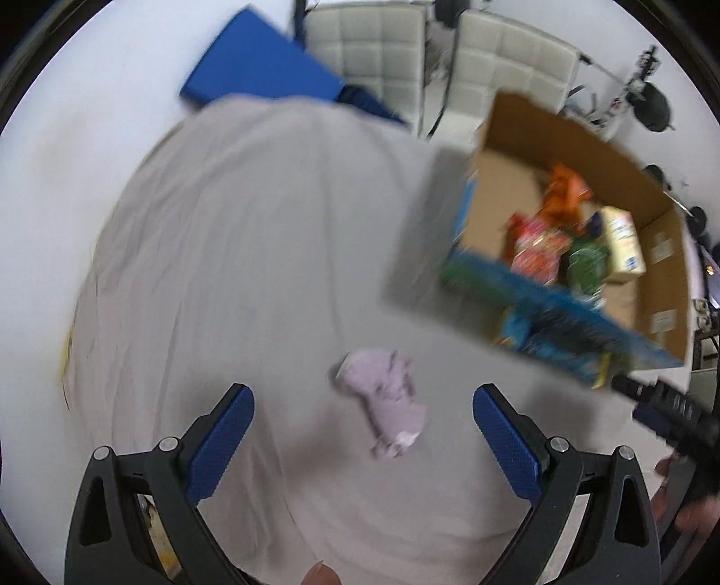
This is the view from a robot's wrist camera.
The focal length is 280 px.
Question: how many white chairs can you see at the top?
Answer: two

Question: How far from the grey sheet at [252, 252] is the crumpled pale purple cloth at [387, 396]? No need to be exact. Reply in plain English.
Answer: Looks like 24 cm.

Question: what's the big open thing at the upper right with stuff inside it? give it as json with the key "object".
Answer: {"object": "cardboard box"}

Question: Tell me the distance from the viewpoint to point [389, 509]. No need to be exact. Reply in plain English.
Answer: About 24 cm.

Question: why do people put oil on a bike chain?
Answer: it cuts down friction and helps keep the chain from rusting.

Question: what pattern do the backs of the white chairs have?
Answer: stitched squares, like a grid

Question: The crumpled pale purple cloth at [387, 396] nearer to the lens than the grey sheet at [252, 252]? Reply YES or NO.
Answer: YES

